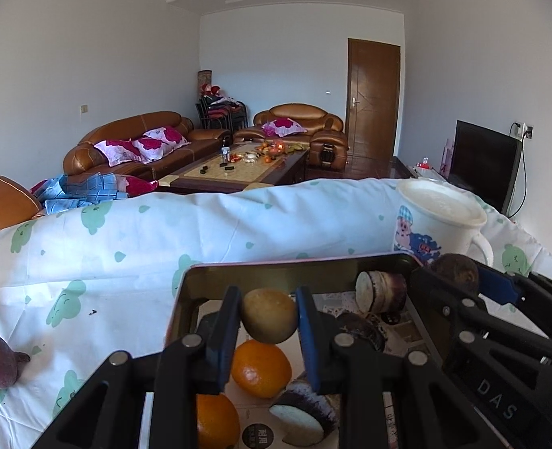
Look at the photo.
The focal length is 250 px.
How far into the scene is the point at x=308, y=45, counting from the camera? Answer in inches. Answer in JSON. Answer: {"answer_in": 129.0}
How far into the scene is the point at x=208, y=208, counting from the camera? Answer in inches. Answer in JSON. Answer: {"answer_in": 10.1}
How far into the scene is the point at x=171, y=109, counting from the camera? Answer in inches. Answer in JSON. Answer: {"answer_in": 129.4}
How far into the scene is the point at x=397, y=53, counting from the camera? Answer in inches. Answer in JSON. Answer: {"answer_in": 118.3}
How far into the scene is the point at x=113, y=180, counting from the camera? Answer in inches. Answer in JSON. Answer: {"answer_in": 47.2}
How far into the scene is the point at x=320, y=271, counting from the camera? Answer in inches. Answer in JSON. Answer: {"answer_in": 7.9}
